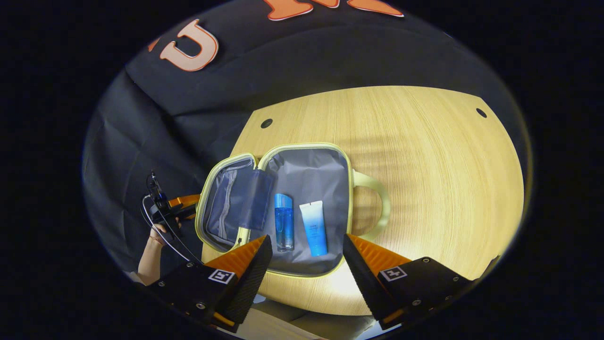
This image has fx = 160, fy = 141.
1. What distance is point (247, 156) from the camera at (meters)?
The depth is 0.419m.
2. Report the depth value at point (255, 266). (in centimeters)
8.9cm from the camera.
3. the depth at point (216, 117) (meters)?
I'd estimate 0.611m.
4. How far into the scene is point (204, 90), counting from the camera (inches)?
Its depth is about 17.5in.
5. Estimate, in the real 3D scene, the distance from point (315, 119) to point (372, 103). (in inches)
Estimated: 8.0in.
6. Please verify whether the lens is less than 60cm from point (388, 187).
Yes
